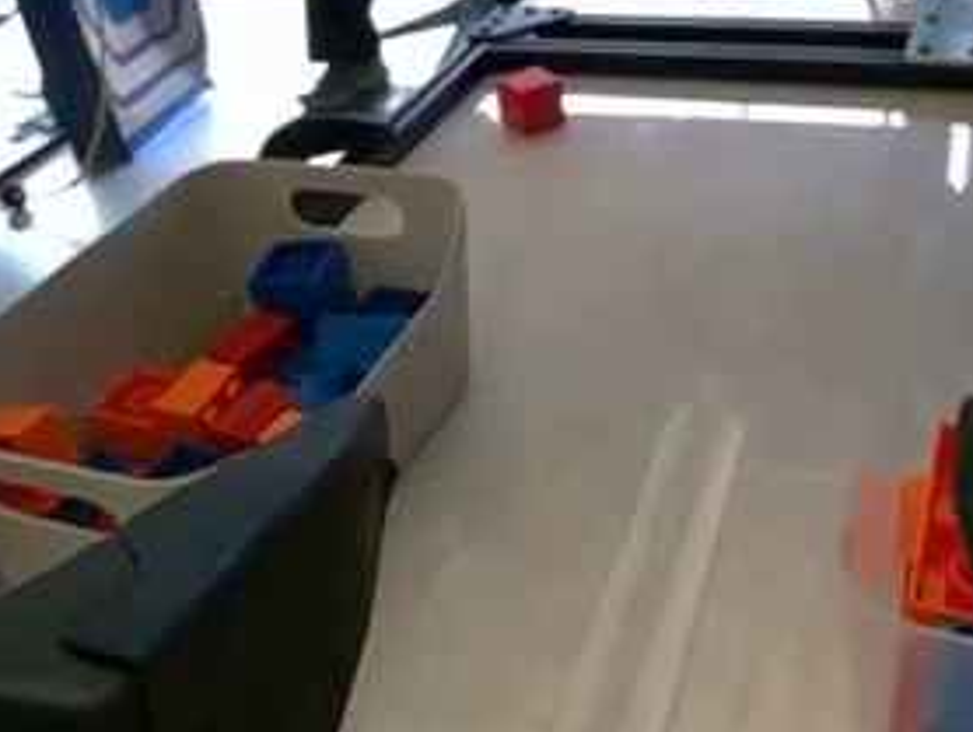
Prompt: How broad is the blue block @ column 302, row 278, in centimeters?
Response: 4.2 cm

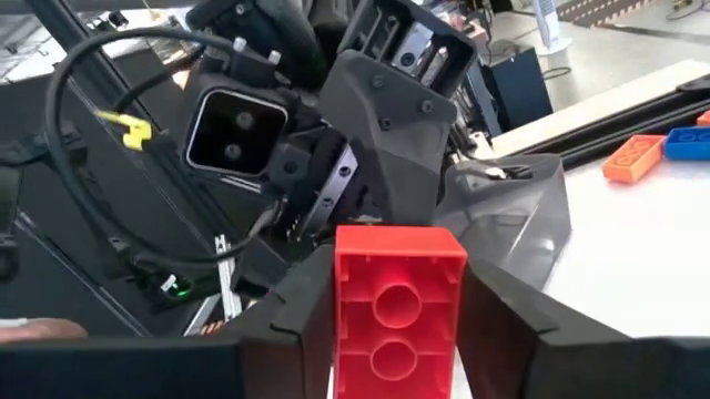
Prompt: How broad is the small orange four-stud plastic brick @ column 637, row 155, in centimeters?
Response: 4.0 cm

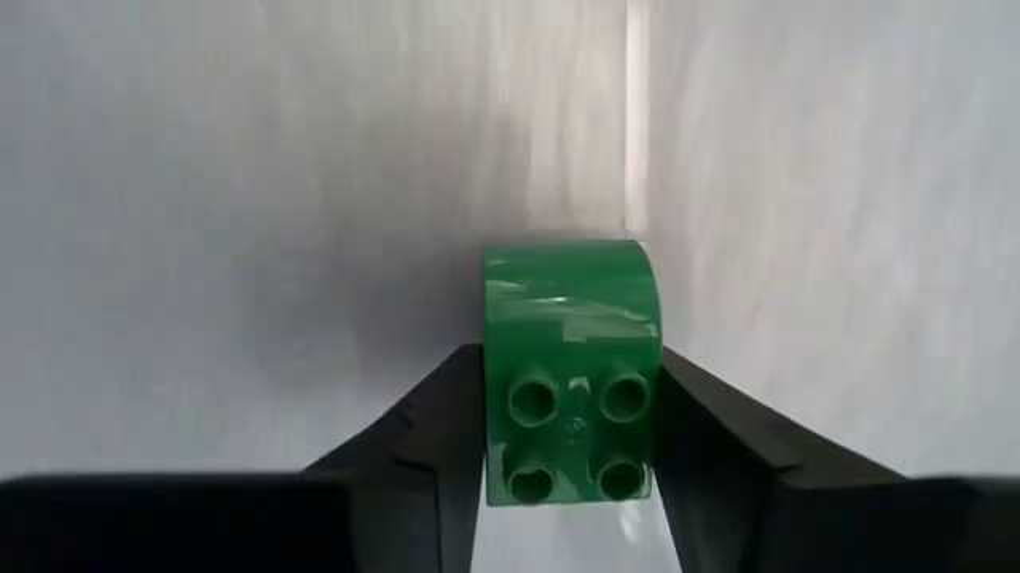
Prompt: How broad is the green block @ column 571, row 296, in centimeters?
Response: 3.0 cm

